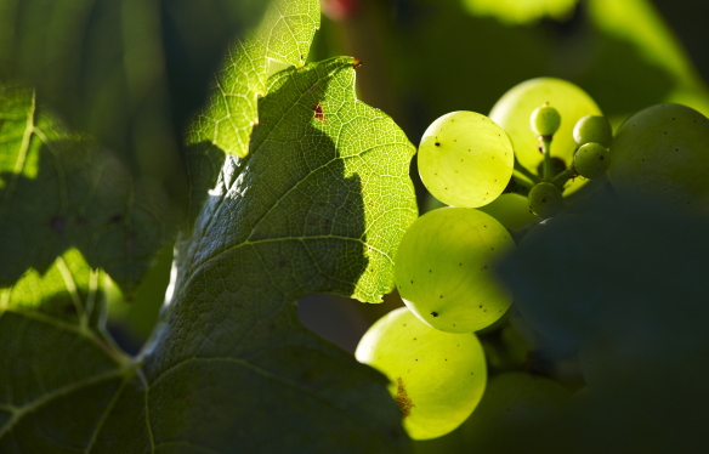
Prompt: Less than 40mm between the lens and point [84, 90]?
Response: No

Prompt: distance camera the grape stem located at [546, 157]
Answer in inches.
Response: Around 3.1in

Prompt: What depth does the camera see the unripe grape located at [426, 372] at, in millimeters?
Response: Around 73mm

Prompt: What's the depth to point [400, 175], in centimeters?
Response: Around 7.2cm

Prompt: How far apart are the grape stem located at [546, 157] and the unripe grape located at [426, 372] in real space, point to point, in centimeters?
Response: Around 2.9cm

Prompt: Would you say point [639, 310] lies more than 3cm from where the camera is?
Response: Yes

